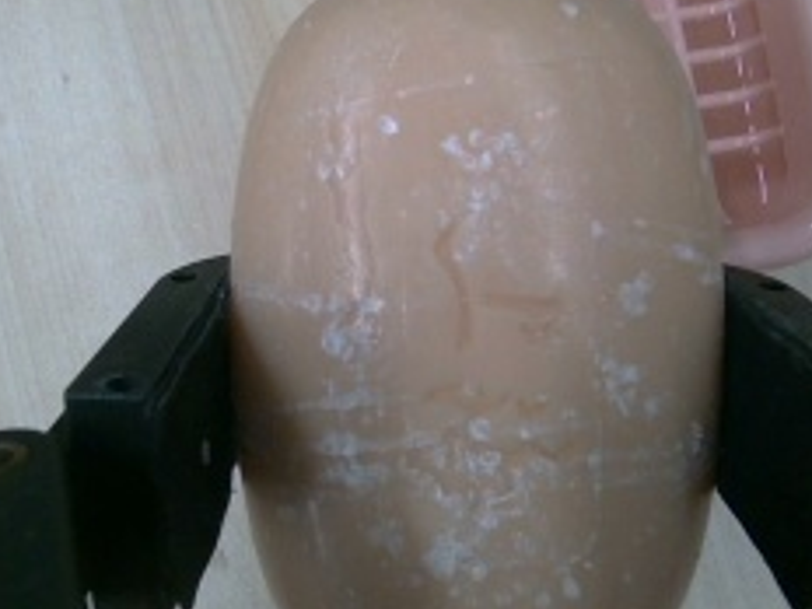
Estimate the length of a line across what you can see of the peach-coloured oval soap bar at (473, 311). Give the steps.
Real span ≈ 5.1 cm
Edge pixels: (232, 311), (719, 311)
Span in pixels = 719 - 232 = 487 px
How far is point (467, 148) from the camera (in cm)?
7.3
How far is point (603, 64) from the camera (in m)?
0.077
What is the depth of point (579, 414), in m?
0.072
